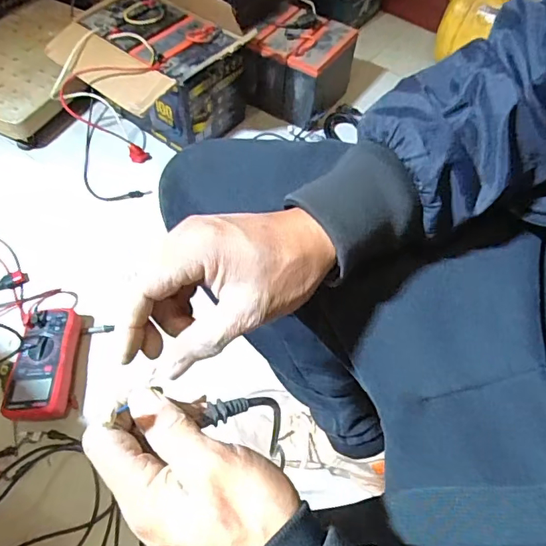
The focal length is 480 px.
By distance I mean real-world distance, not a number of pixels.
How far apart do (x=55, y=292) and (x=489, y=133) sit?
30.58 inches

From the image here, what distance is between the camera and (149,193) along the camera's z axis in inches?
39.00

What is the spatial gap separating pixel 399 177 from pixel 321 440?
17.99 inches

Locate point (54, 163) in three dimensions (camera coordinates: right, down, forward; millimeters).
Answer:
(-473, -236, 1009)

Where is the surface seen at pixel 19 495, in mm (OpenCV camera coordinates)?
(-372, 326, 689)

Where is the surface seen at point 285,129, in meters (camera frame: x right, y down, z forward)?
(0.030, -0.338, 1.118)

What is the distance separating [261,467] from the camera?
0.793ft

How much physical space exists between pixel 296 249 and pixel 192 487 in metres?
0.142

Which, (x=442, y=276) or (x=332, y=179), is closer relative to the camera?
(x=332, y=179)

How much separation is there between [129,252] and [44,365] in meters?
0.276

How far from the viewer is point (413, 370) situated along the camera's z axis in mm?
349

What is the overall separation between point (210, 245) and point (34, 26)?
45.48 inches

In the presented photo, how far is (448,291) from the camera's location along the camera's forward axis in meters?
0.369

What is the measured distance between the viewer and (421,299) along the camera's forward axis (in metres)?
0.370

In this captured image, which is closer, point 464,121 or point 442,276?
point 464,121

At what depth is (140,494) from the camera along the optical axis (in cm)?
23.4

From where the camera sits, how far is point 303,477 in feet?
2.412

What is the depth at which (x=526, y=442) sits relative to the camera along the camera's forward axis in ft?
1.016

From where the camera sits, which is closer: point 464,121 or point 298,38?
point 464,121

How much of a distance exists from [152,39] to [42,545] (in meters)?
0.910

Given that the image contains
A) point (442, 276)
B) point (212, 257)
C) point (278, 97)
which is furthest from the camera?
point (278, 97)

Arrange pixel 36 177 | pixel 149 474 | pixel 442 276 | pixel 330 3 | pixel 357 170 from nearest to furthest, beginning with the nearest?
pixel 149 474 < pixel 357 170 < pixel 442 276 < pixel 36 177 < pixel 330 3

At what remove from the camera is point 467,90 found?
0.316m
